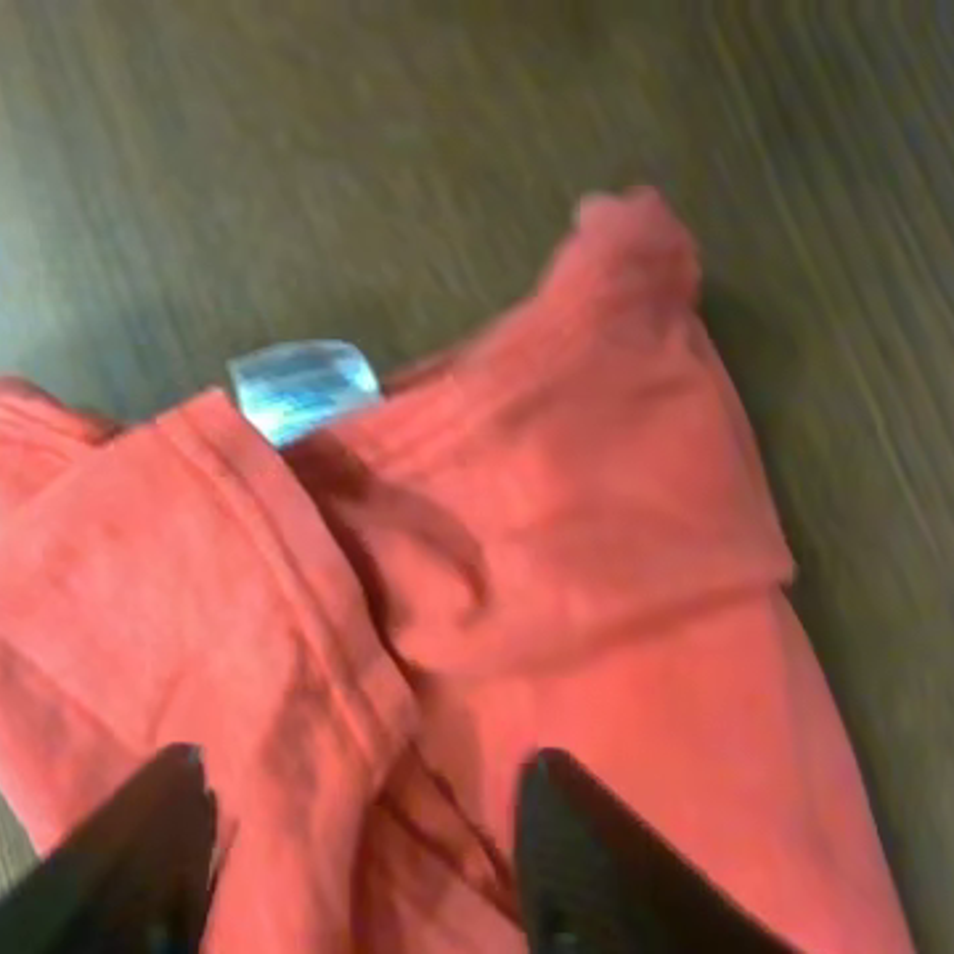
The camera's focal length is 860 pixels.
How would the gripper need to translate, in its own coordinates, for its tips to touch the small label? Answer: Left by 0.5 in; up by 0.3 in; forward by 4.6 in.
